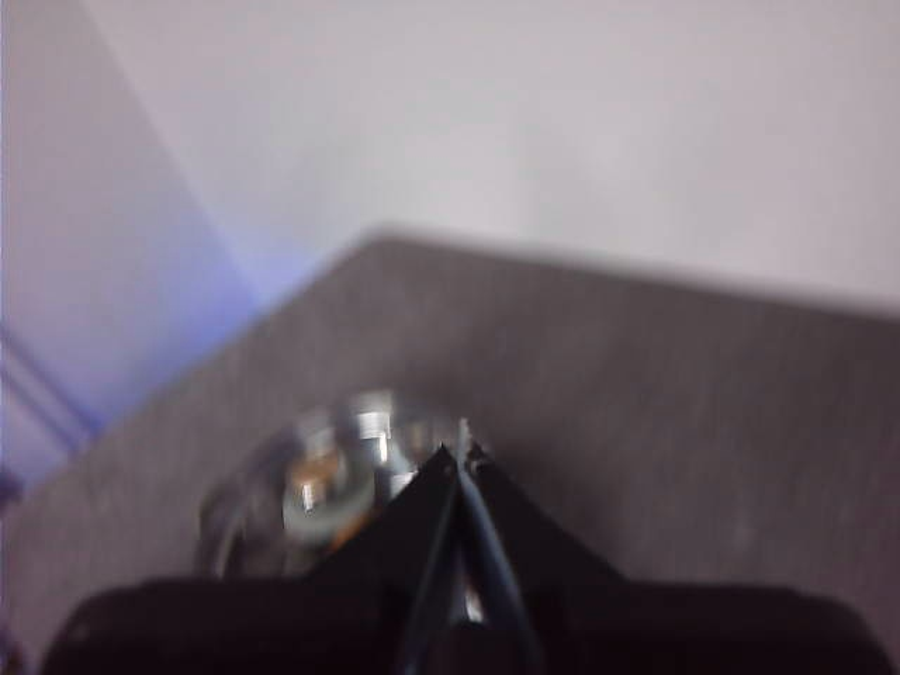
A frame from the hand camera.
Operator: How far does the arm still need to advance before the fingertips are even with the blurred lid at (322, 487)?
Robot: 270 mm.
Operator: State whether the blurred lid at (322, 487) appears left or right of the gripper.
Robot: Left.
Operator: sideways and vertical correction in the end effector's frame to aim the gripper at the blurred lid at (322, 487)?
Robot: 99 mm to the left and 194 mm down.
